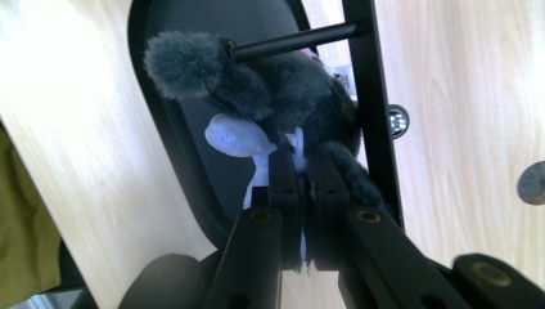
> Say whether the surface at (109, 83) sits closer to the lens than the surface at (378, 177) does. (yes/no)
no
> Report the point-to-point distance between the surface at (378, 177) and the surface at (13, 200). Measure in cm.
~42.7 cm
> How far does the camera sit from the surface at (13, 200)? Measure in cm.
~33.4 cm
